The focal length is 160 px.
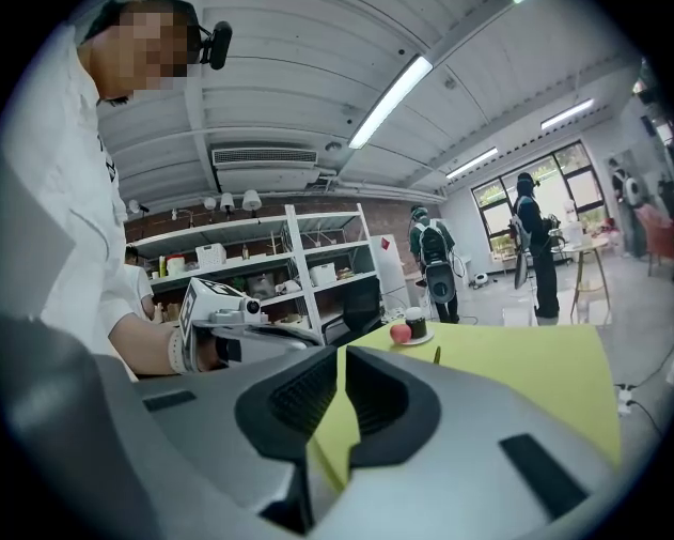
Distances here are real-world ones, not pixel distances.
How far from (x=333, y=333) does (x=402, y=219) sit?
9.647 ft

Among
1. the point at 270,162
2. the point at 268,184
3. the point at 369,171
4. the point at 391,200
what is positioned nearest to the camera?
the point at 270,162

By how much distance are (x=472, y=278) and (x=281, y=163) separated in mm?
4805

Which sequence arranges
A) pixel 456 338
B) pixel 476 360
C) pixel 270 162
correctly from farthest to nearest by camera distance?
pixel 270 162 > pixel 456 338 > pixel 476 360

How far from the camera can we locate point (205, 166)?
1.337 metres

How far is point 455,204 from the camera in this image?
3724mm

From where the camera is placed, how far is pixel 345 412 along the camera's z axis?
0.292 meters

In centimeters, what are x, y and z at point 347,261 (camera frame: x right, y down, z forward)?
(17.7, -14.2, 265.0)

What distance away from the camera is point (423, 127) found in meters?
1.674

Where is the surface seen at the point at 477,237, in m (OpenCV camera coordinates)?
(3.682, -0.826, 3.346)

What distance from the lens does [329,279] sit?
178.9 centimetres

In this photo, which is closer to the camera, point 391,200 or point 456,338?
point 456,338

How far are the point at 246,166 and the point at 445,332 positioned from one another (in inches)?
91.35

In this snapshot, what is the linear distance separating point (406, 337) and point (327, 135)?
6.826 feet

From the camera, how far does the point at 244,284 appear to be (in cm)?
147.6

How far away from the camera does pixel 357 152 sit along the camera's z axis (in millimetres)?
1914

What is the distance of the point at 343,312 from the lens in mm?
1773

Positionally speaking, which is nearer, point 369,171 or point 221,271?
point 221,271

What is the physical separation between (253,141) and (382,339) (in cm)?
227.4

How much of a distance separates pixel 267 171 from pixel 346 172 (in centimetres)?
145.7

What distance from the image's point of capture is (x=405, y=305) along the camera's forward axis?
7.529ft

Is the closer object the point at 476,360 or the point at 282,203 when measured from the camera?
the point at 476,360

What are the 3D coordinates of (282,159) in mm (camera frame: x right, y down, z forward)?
(-643, -1288, 1612)
